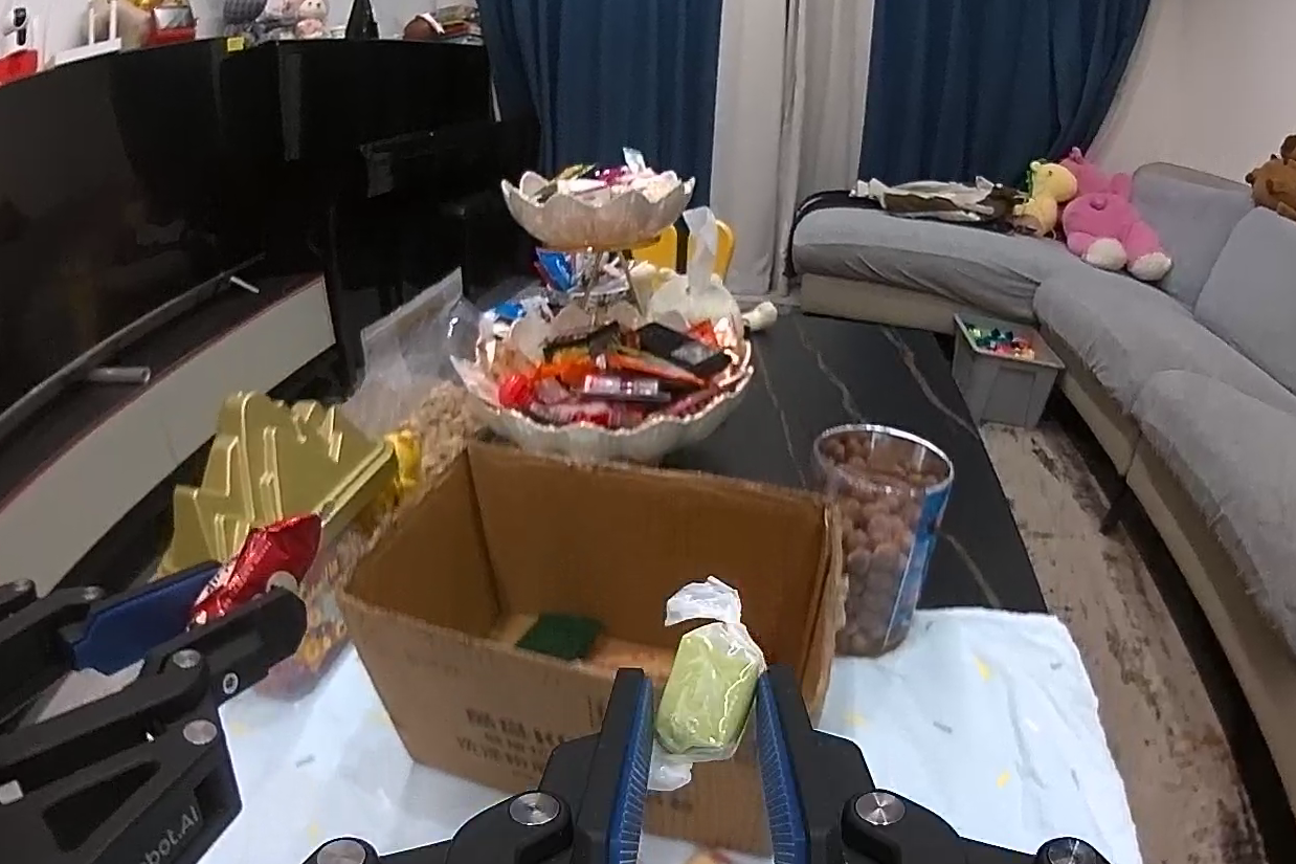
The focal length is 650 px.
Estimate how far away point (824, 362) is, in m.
0.910
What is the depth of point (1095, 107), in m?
1.929
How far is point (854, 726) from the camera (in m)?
0.407
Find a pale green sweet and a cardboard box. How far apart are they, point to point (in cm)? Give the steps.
Pale green sweet: pixel (702, 709), depth ~ 11.8 cm
Cardboard box: pixel (511, 534), depth ~ 42.0 cm
Offset in the image plane ~ 13.0 cm
Depth offset = 42.0 - 11.8 = 30.2 cm
Total distance = sqrt(offset in the image plane**2 + depth offset**2) = sqrt(13.0**2 + 30.2**2) = 32.9 cm
